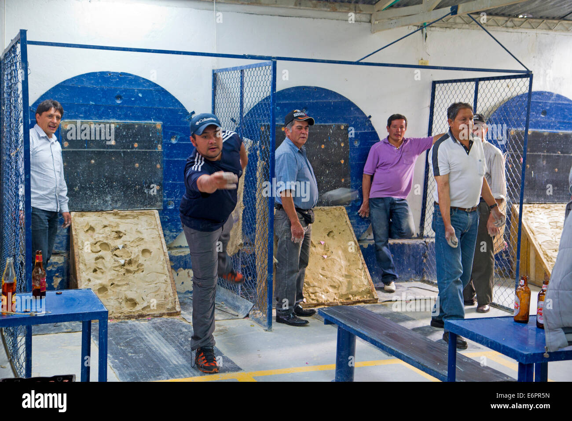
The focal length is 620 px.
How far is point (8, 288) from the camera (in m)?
3.537
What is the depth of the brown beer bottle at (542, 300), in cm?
369.3
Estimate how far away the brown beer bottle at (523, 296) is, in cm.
362.5
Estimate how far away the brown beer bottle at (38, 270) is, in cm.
369.3
